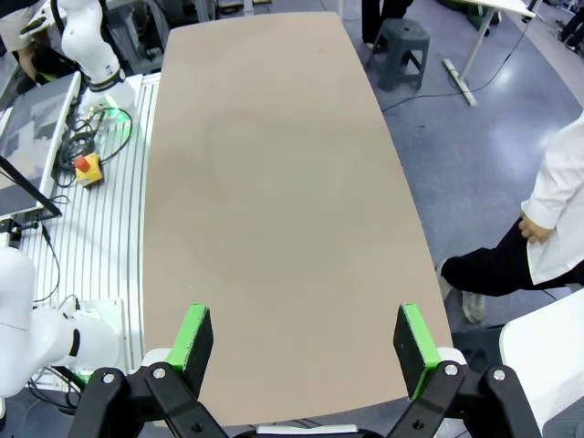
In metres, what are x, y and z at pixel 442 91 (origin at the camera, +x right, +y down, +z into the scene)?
(1.069, -0.982, 2.093)

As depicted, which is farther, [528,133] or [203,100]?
[528,133]

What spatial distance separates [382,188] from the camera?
0.72m

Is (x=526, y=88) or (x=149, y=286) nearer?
(x=149, y=286)

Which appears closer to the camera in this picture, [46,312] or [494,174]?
[46,312]

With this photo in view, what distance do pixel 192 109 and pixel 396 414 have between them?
1460mm

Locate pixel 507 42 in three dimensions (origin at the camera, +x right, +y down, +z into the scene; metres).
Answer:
(2.162, -1.874, 2.469)

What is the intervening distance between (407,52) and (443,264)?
56.17 inches

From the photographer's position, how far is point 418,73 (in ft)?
6.57

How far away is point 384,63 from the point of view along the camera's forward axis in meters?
2.10

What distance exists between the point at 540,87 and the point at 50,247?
356.0 centimetres

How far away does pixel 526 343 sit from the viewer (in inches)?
22.96

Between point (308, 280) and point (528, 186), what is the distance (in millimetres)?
1935

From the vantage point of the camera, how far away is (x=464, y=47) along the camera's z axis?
2.35 m

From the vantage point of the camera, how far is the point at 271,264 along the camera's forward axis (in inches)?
25.52

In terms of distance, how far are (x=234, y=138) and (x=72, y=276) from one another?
586 millimetres

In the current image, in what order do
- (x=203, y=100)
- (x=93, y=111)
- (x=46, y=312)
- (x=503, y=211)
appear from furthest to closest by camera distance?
(x=503, y=211) > (x=93, y=111) > (x=203, y=100) > (x=46, y=312)

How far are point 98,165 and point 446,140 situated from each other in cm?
191.4

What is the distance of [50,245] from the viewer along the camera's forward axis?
0.80 meters

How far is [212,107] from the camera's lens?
32.06 inches

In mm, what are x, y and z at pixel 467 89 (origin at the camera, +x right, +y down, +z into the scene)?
(1272, -1010, 2052)

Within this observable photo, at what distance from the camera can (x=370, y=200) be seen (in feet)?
2.33

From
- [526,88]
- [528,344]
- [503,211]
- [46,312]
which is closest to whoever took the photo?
[46,312]
